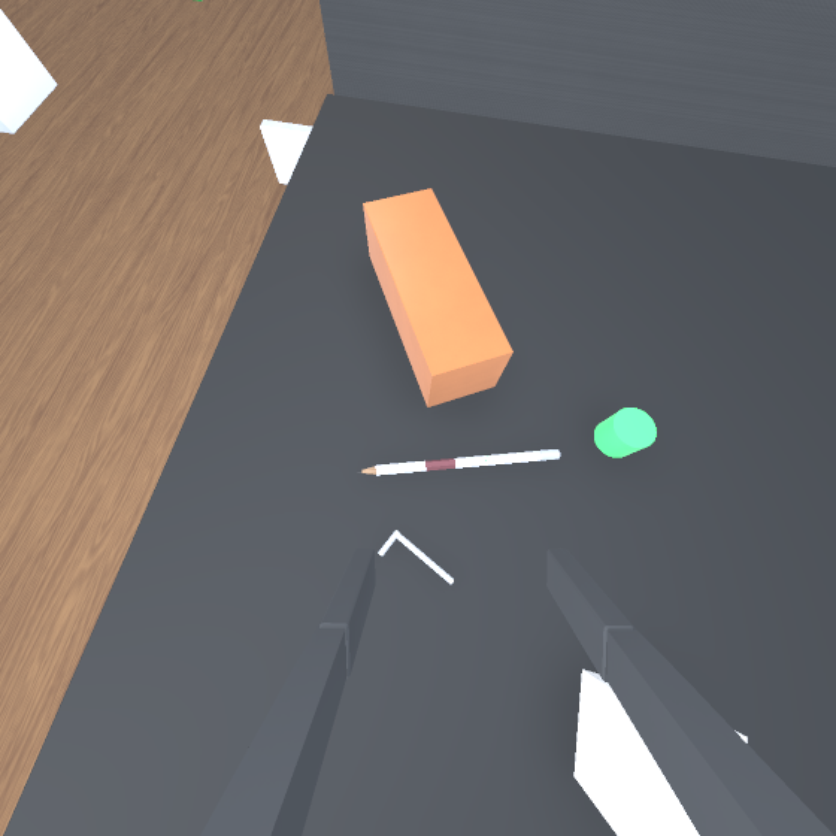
finger alignment to the pencil located at x=462, y=462 = right 0.4 inches / up 0.5 inches
fingertip-to-block located at x=435, y=297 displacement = left 0.3 inches / up 4.9 inches / forward 4.7 inches
hand-frame displacement to the cylinder located at x=624, y=433 = right 4.6 inches / up 1.3 inches / forward 4.5 inches
tool-frame planar end effector move to the cube located at x=623, y=768 = right 3.0 inches / down 4.1 inches
forward gap from fingertips along the gripper's axis to the hex key located at x=417, y=553 = 3.8 inches
